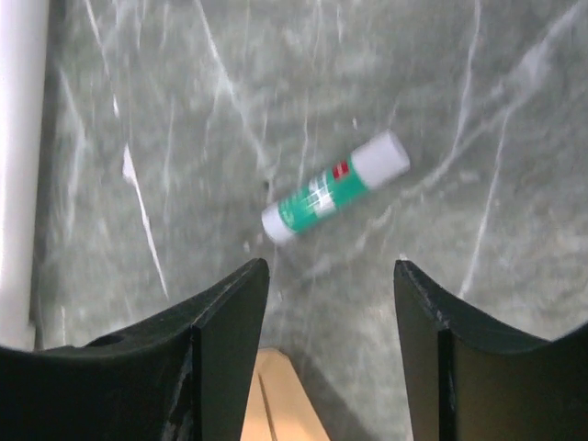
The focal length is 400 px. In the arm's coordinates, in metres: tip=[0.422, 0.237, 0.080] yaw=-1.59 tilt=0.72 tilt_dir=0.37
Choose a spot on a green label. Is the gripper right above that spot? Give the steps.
Green label: pixel (332, 190)
Going straight down, the gripper lands at: (376, 227)
Error right in the image ≈ -0.017 m
Error up in the image ≈ 0.022 m
Image right, in the arm's axes = (cos(yaw), sin(yaw)) = (cos(-1.59), sin(-1.59)) = (-0.019, -1.000)
Image up, in the arm's axes = (-sin(yaw), cos(yaw)) = (1.000, -0.019)
Move = error right × image right + error up × image up = -0.017 × (-0.019, -1.000) + 0.022 × (1.000, -0.019) = (0.022, 0.017) m
New position = tip + move = (0.422, 0.237) + (0.022, 0.017) = (0.444, 0.254) m
Distance to move = √(0.022² + 0.017²) = 0.028 m
Lined up (within 0.02 m)? 0.028 ≥ 0.02, so no
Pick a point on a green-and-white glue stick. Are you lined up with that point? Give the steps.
Green-and-white glue stick: pixel (378, 161)
Going straight down, the gripper lands at: (376, 227)
Error right in the image ≈ 0.004 m
Error up in the image ≈ 0.036 m
Image right, in the arm's axes = (cos(yaw), sin(yaw)) = (cos(-1.59), sin(-1.59)) = (-0.019, -1.000)
Image up, in the arm's axes = (-sin(yaw), cos(yaw)) = (1.000, -0.019)
Move = error right × image right + error up × image up = 0.004 × (-0.019, -1.000) + 0.036 × (1.000, -0.019) = (0.036, -0.005) m
New position = tip + move = (0.422, 0.237) + (0.036, -0.005) = (0.458, 0.232) m
Distance to move = √(0.036² + (-0.005)²) = 0.036 m
Lined up (within 0.02 m)? 0.036 ≥ 0.02, so no
